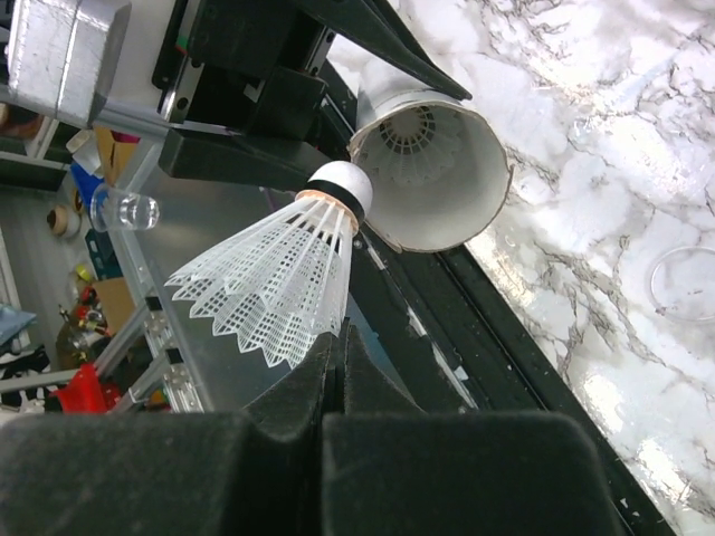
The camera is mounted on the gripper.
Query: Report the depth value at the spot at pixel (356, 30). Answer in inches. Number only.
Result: 7.5
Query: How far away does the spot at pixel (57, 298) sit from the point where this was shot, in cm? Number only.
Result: 219.3
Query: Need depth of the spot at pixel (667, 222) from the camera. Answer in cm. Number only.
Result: 38.5
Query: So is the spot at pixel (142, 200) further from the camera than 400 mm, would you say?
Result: yes
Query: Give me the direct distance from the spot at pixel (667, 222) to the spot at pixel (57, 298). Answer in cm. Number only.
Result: 256.1
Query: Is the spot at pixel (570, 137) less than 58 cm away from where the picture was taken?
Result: yes
